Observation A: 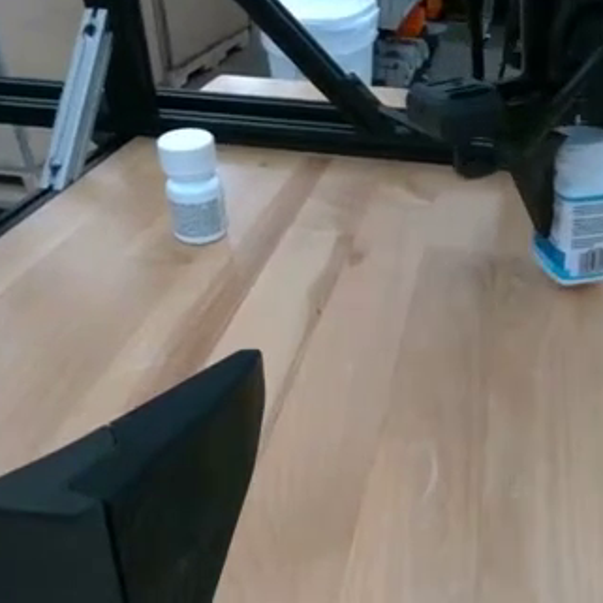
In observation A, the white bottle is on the left.
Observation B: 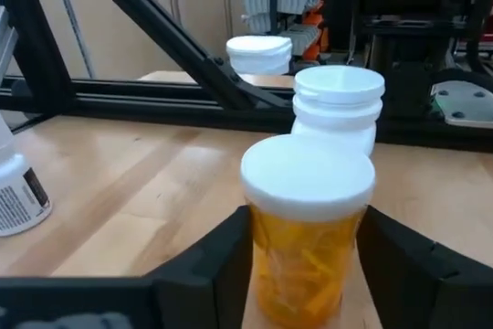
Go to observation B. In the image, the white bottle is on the right.
